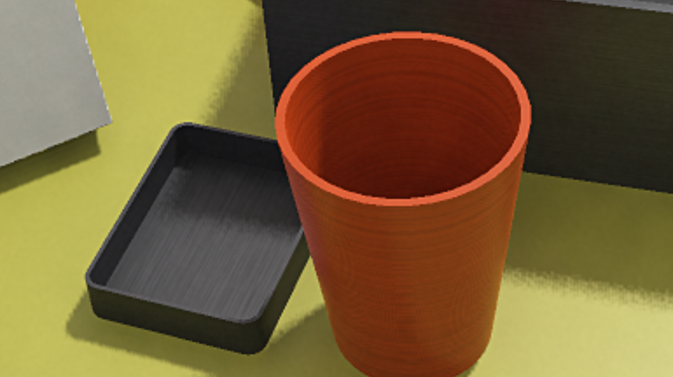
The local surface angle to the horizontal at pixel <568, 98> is 90°.
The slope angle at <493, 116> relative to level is 83°.
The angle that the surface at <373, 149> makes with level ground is 83°.
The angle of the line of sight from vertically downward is 45°.
